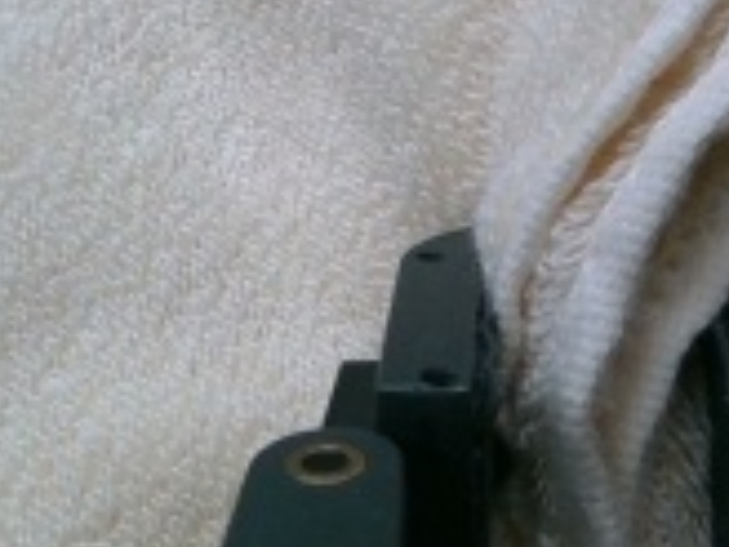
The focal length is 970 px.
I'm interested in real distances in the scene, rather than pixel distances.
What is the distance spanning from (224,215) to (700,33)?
0.054 m

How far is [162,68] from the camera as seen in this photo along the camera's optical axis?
0.117 metres

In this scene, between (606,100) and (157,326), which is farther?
(157,326)

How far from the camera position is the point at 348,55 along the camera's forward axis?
105 millimetres

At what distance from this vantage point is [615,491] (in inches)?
3.15

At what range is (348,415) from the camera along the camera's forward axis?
81mm

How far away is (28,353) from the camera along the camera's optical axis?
107 mm

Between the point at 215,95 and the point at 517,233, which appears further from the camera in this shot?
the point at 215,95

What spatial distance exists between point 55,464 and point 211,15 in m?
0.053

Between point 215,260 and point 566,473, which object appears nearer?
point 566,473

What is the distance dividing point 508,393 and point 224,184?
42mm

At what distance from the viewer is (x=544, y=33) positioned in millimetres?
90

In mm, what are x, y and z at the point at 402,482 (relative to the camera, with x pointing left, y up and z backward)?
(-3, -15, -69)

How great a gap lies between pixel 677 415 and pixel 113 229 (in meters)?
0.064

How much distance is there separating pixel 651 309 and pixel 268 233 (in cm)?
4.3

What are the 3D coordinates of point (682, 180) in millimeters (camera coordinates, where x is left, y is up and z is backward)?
(-26, 8, -77)

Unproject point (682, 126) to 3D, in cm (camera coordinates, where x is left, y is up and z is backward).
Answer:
(-2.7, 1.2, -7.8)

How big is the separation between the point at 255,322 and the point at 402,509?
0.128ft

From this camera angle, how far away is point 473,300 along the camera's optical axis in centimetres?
8.5

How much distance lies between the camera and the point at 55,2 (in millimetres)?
124

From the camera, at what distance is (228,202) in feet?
0.355
